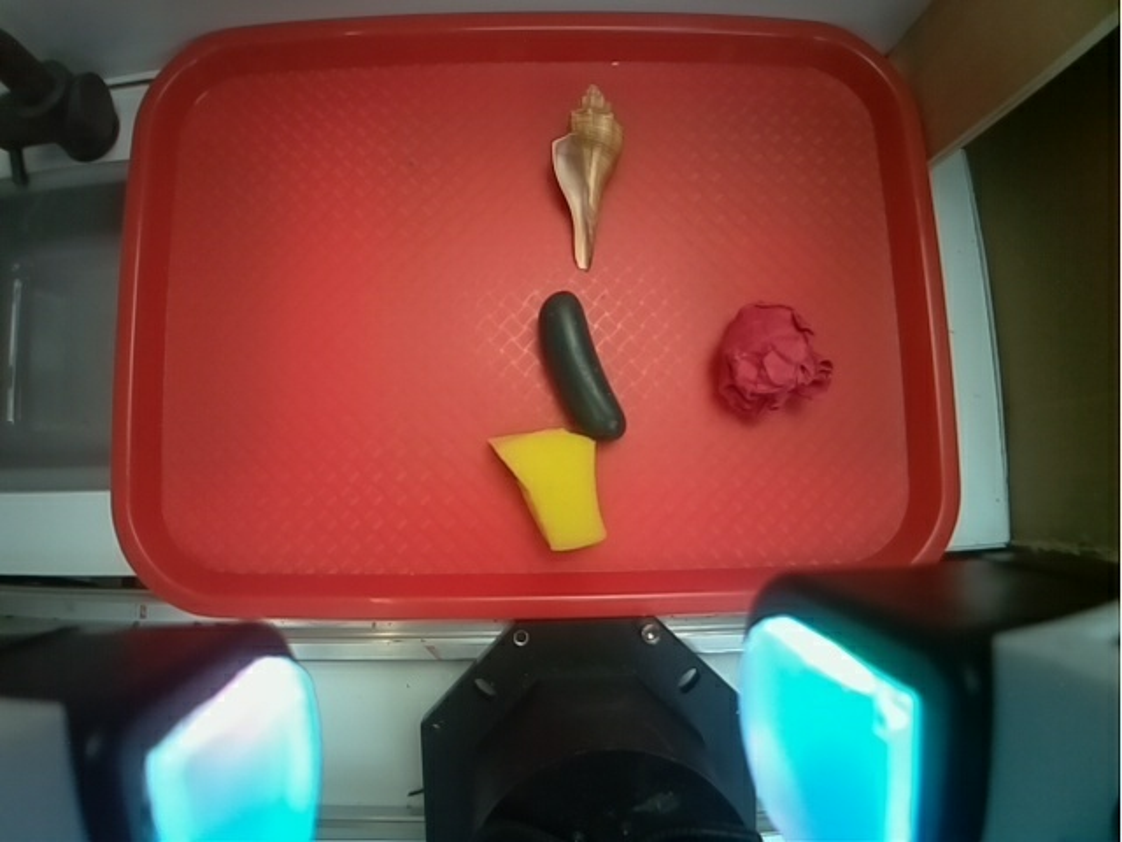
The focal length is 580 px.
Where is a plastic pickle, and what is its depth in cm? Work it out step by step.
Pixel: (581, 363)
Edges: (549, 299), (604, 442)
Span in pixels = sqrt((604 - 549)^2 + (442 - 299)^2) = 153 px
Real span ≈ 7.0 cm
Depth = focal length * real span / span in pixels = 580 * 7.0 / 153 = 26.5 cm
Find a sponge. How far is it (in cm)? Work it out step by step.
Pixel: (556, 486)
Edges: (540, 430), (559, 551)
Span in pixels = sqrt((559 - 540)^2 + (551 - 430)^2) = 122 px
Real span ≈ 5.3 cm
Depth = focal length * real span / span in pixels = 580 * 5.3 / 122 = 25.2 cm
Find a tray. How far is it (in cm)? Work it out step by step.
Pixel: (351, 351)
Edges: (120, 318), (944, 318)
Span in pixels = 944 - 120 = 824 px
Real span ≈ 40.7 cm
Depth = focal length * real span / span in pixels = 580 * 40.7 / 824 = 28.6 cm
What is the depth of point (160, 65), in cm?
29.9
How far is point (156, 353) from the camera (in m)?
0.28
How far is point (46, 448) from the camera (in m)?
0.28
